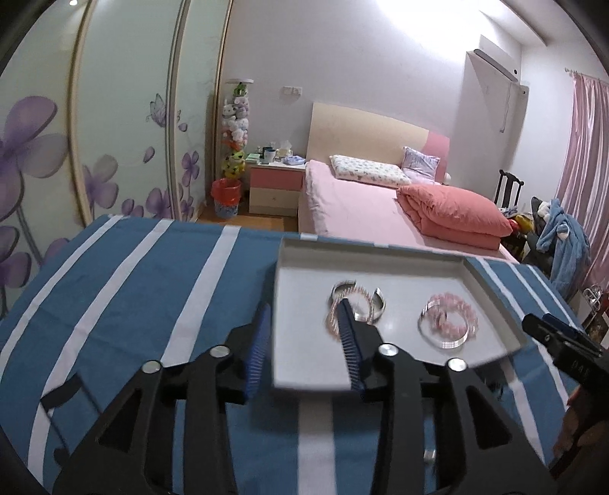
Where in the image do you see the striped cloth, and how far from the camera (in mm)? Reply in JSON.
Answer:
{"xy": [133, 286], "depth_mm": 236}

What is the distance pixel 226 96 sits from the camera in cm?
166.0

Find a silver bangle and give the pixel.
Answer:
(450, 318)

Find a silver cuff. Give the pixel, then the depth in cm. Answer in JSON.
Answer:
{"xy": [375, 304], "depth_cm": 27.4}

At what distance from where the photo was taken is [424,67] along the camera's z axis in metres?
1.578

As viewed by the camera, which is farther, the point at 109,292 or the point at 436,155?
the point at 436,155

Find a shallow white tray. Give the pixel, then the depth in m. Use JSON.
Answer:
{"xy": [472, 289], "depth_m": 0.315}

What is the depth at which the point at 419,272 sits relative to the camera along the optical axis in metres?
0.341

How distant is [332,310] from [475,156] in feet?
9.517

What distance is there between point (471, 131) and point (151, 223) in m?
2.943

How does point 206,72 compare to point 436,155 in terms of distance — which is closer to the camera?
point 206,72

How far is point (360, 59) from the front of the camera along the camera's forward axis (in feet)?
5.197

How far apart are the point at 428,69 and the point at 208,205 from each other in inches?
101.50

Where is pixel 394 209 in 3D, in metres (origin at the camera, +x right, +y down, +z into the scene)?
(0.582, -0.242, 1.412)

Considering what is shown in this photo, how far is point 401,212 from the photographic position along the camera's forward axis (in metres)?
1.392

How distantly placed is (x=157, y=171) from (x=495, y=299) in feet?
4.983

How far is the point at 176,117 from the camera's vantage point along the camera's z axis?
1122mm

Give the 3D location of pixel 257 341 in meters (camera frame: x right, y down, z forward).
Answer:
(-0.019, 0.037, 0.087)

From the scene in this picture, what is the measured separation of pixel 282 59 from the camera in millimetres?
1586

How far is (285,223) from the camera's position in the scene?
1.948 metres

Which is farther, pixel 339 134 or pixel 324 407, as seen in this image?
pixel 339 134
